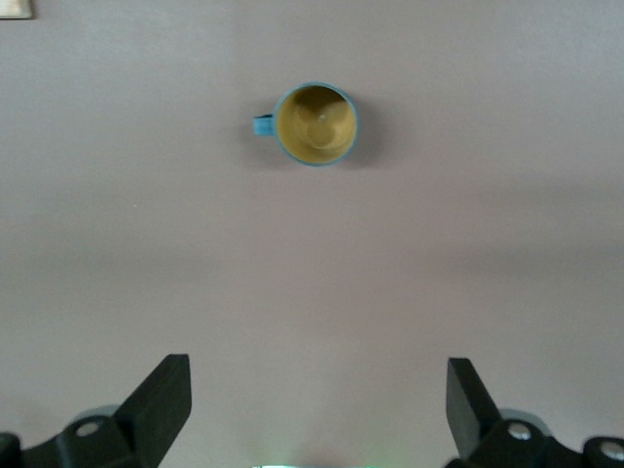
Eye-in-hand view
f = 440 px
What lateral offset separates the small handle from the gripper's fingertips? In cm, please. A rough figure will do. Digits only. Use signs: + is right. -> -8
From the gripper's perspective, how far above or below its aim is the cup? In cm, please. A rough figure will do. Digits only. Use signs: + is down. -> -12
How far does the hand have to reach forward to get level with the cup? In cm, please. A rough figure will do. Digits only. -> 37
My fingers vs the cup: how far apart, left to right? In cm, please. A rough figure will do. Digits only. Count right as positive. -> -3
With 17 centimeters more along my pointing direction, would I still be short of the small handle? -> Yes
